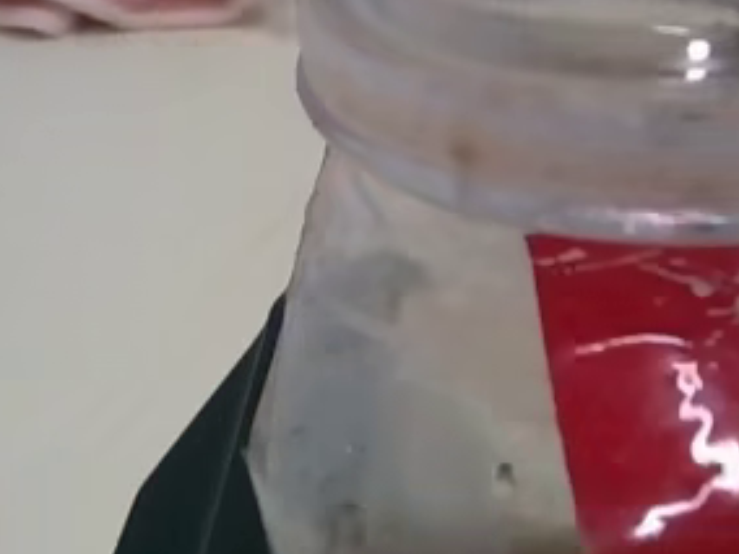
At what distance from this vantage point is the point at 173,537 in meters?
0.067

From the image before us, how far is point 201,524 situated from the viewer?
67 millimetres

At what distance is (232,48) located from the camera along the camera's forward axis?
0.489 m

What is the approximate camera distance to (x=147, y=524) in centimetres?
6.9
